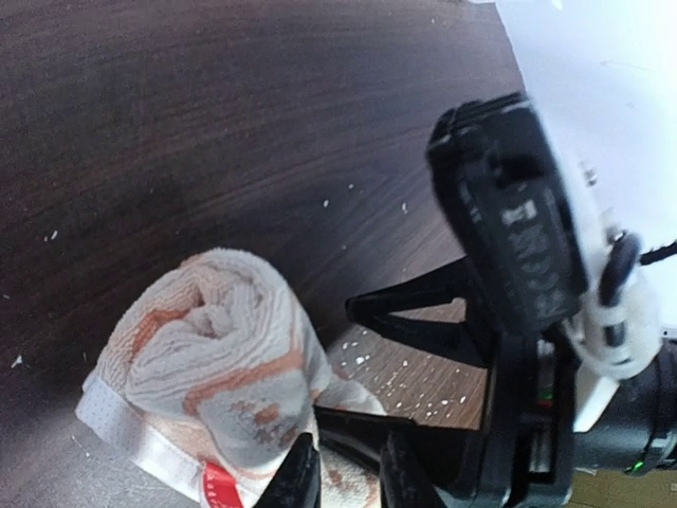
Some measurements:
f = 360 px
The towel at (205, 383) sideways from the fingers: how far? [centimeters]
4 centimeters left, approximately.

